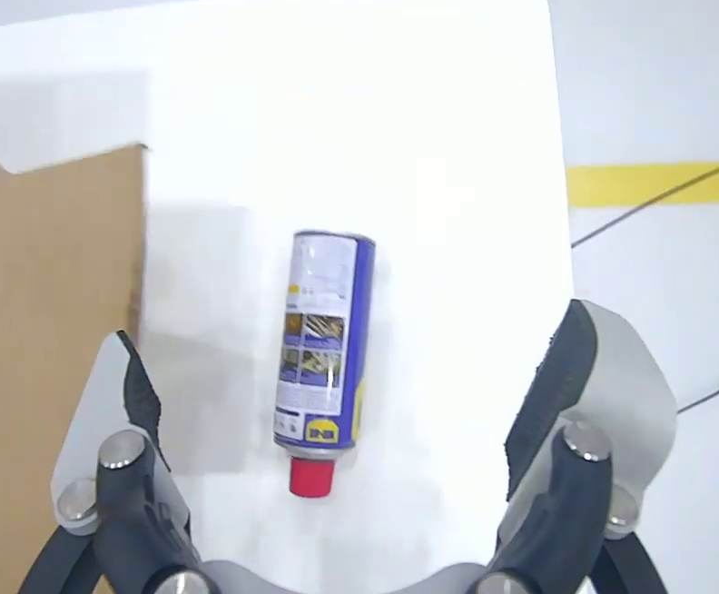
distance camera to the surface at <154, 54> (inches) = 15.7
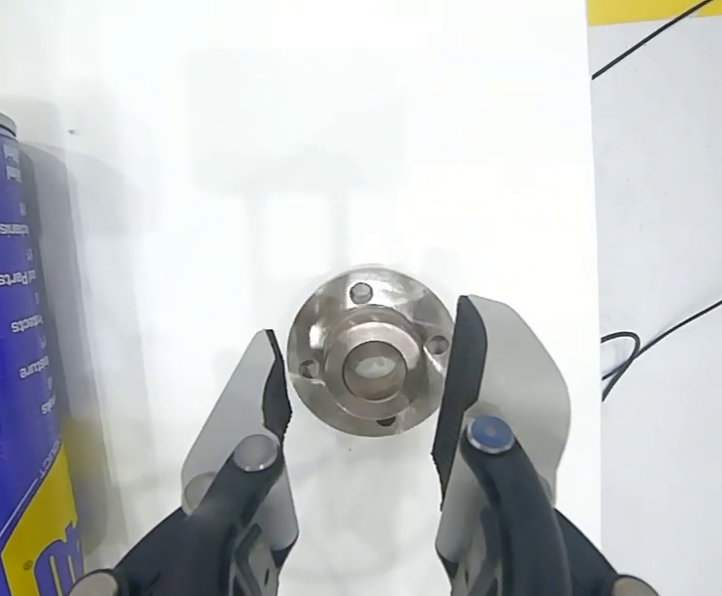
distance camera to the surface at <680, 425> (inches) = 28.8
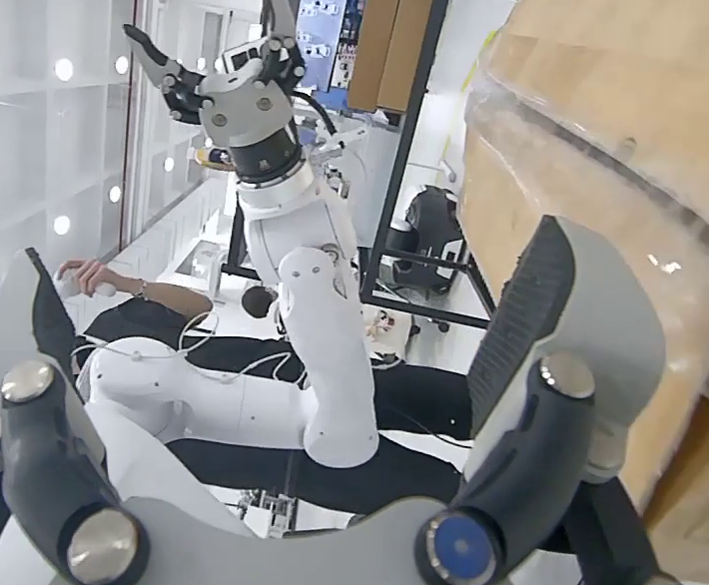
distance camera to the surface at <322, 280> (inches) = 18.6
